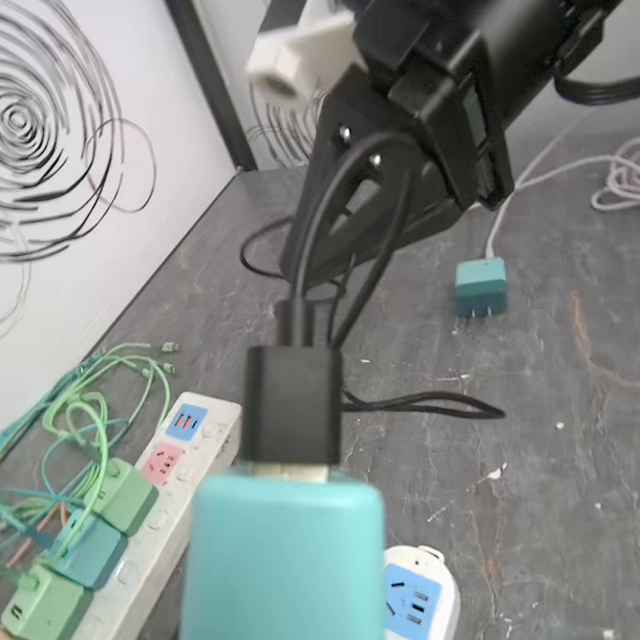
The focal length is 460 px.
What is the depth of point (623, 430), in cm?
31.0
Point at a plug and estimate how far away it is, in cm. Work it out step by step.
Location: (483, 280)
Opposite edges: (478, 260), (483, 316)
Span in pixels = sqrt((483 - 478)**2 + (316 - 260)**2) = 56 px
Physical span ~ 4.8 cm
Distance = focal length * physical span / span in pixels = 460 * 4.8 / 56 = 39.4 cm
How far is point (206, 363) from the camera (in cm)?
52.2
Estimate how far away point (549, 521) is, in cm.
29.4
